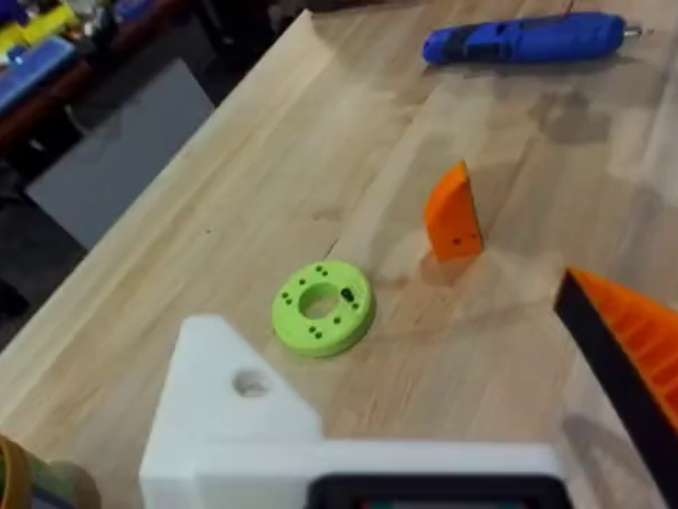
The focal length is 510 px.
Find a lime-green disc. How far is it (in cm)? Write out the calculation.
Location: (332, 282)
Edge pixels: (276, 332), (369, 286)
Size in the image = sqrt((369 - 276)**2 + (332 - 286)**2) = 104 px
Actual size ~ 8.8 cm
Depth = focal length * actual size / size in the image = 510 * 8.8 / 104 = 43.2 cm
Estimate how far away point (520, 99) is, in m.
0.534
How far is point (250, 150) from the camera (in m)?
0.655
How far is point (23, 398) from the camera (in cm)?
52.4
